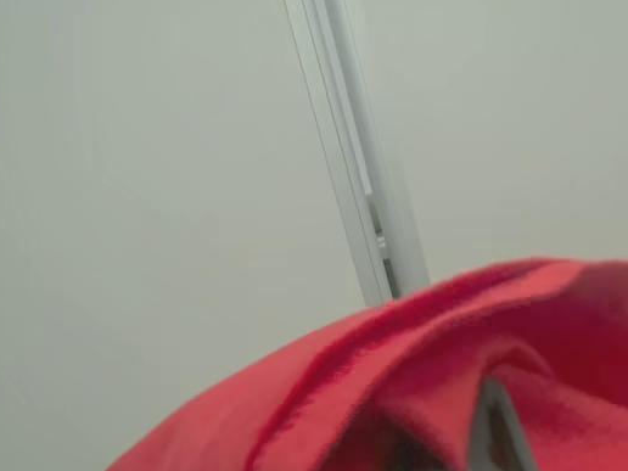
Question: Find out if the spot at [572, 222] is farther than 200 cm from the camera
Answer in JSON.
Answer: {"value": false}

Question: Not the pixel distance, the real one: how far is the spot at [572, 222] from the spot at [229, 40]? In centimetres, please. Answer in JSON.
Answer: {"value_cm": 40.7}

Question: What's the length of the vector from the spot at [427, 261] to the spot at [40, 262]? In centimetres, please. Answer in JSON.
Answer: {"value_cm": 36.2}

